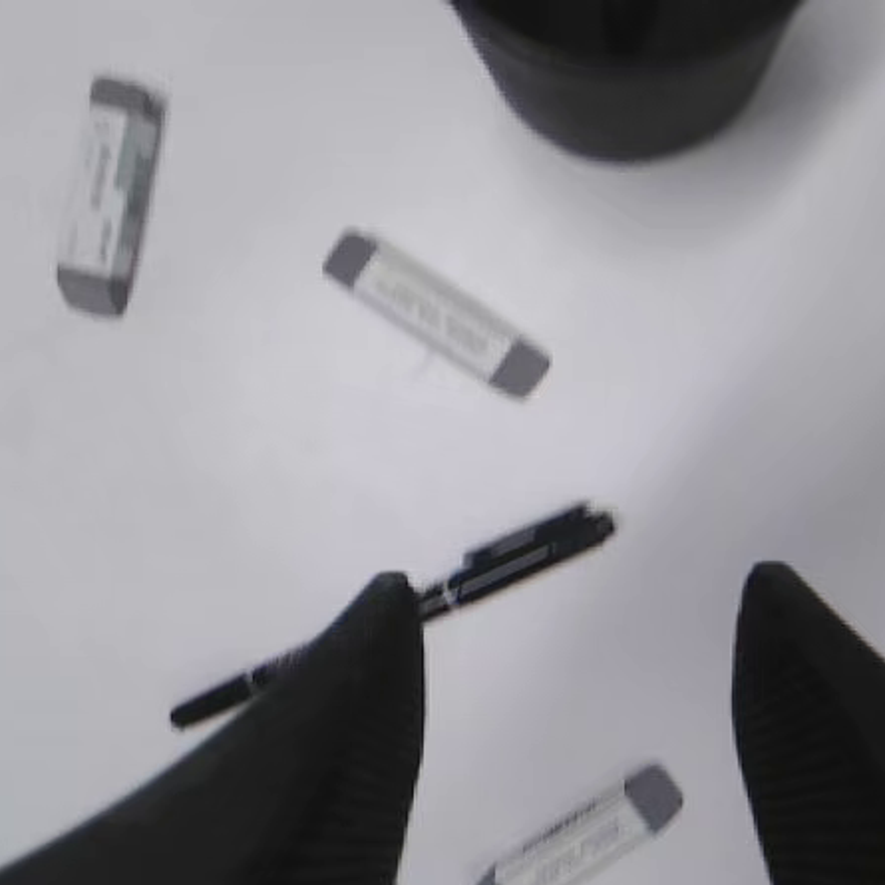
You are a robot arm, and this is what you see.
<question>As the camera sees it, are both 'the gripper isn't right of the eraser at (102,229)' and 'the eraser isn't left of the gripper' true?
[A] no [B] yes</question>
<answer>A</answer>
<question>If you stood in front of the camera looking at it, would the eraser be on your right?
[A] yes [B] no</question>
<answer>A</answer>
